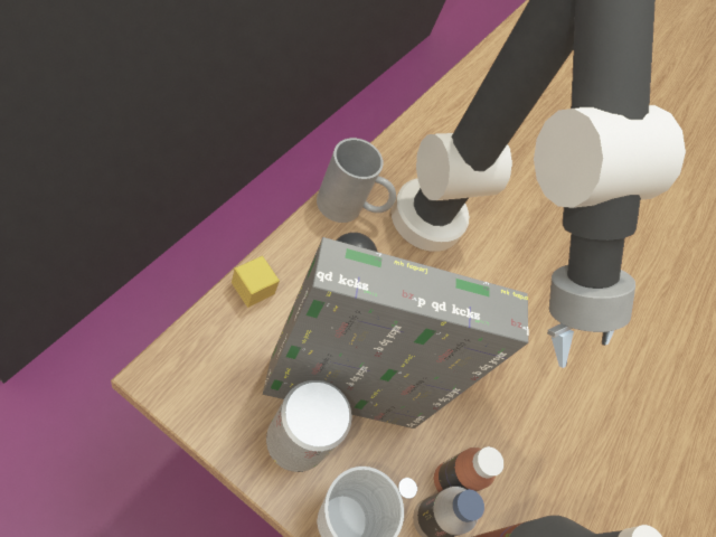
> camera to the spot at column 712, row 468 distance pls
Use mm. A rough figure will do. Digits only.
858
> distance from camera to the bottle located at column 469, row 470? Use mm. A rough figure will do. Digits only.
665
> The spot at column 392, row 161 is how far from the camera? Use mm. A rough figure will do. Digits only.
974
